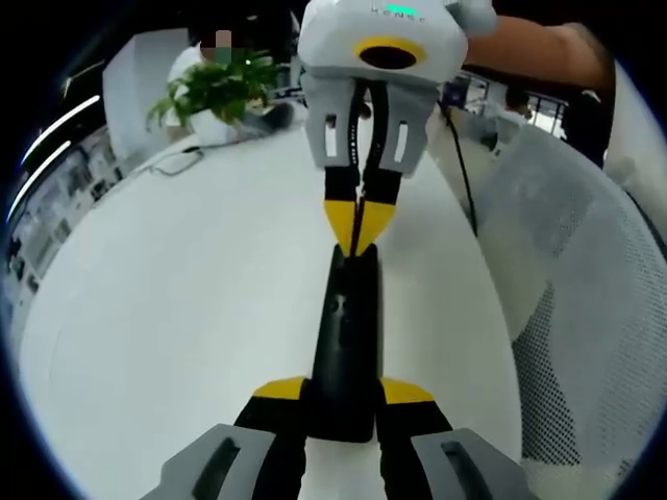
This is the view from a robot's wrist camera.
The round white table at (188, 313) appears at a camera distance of 15.0 centimeters.
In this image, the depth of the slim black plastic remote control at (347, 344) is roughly 12.9 centimeters.
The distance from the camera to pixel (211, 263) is 18.9 centimeters.
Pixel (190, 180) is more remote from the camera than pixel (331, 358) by 21.7 centimeters.
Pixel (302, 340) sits 14.2 centimeters from the camera.
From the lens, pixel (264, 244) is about 20.5 centimeters away.
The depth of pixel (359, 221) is 15.4 centimeters.
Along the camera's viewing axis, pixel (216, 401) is 10.7 centimeters out.
